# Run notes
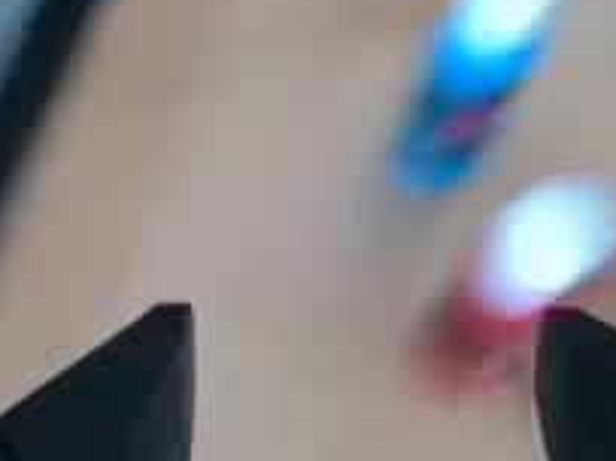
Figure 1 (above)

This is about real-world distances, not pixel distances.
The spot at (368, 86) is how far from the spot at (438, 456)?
152 mm
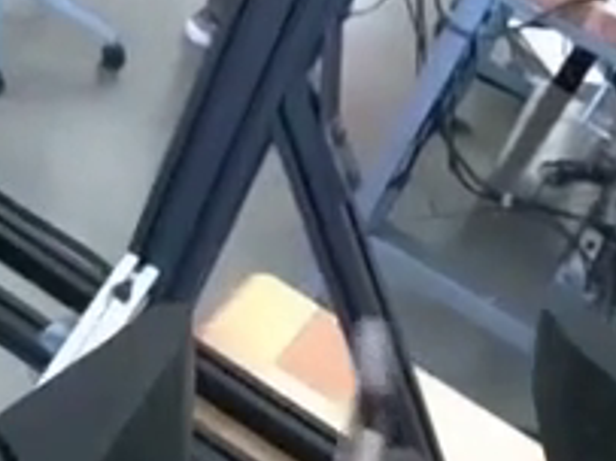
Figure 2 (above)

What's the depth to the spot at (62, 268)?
593 mm
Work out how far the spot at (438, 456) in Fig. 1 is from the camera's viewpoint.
337 mm
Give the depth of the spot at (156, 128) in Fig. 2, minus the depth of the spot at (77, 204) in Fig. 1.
1926 mm
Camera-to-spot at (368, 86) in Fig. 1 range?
404 mm
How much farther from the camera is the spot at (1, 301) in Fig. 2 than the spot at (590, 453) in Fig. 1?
459 mm
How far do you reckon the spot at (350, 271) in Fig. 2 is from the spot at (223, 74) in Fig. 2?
105 mm
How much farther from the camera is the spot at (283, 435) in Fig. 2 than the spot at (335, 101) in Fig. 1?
164 mm
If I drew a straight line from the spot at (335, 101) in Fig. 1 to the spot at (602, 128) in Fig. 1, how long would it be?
111 mm
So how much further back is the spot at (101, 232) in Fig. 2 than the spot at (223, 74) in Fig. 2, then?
1521 mm
